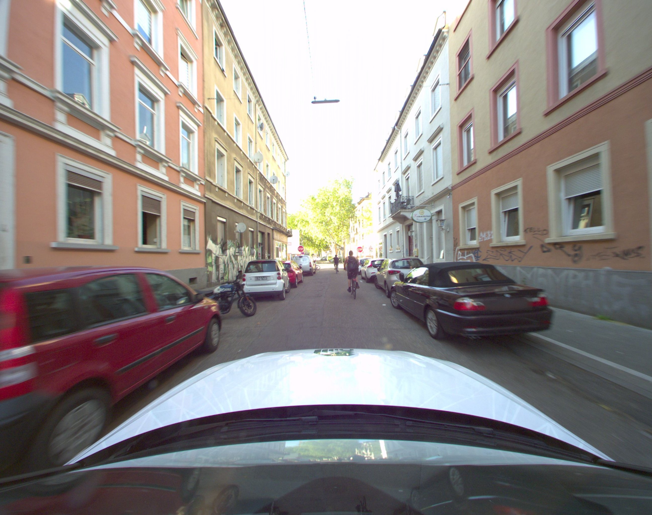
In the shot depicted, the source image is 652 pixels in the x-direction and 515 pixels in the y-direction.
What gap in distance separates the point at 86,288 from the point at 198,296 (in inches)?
56.8

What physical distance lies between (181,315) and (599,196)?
8136mm

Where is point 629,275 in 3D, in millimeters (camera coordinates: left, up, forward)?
(-5624, -361, 4591)

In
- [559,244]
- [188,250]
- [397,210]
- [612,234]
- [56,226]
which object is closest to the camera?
[612,234]

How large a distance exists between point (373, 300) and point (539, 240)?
505 cm

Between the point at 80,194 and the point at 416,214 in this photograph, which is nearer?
the point at 80,194

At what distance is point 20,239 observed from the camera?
15.8 feet

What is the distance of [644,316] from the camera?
4387mm

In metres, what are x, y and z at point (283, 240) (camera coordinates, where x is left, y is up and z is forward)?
(5.76, 1.90, 29.53)

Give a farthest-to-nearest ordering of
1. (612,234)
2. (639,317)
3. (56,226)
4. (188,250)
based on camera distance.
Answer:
(188,250) > (56,226) > (612,234) > (639,317)

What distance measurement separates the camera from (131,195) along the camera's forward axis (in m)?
7.51

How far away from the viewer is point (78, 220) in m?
6.39

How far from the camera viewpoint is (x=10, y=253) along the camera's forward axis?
184 inches

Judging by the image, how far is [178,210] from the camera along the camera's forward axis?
32.3 ft

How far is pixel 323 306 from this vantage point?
734 centimetres

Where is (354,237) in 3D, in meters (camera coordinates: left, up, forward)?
(-6.93, 5.26, 71.45)

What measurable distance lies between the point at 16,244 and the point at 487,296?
866 centimetres

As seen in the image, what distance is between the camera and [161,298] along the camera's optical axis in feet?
9.67

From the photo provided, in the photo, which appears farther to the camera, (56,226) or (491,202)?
(491,202)

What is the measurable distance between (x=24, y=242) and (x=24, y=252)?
0.66 feet

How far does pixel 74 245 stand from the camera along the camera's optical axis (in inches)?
226

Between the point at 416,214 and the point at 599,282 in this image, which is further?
the point at 416,214

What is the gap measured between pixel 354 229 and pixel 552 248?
6555 cm
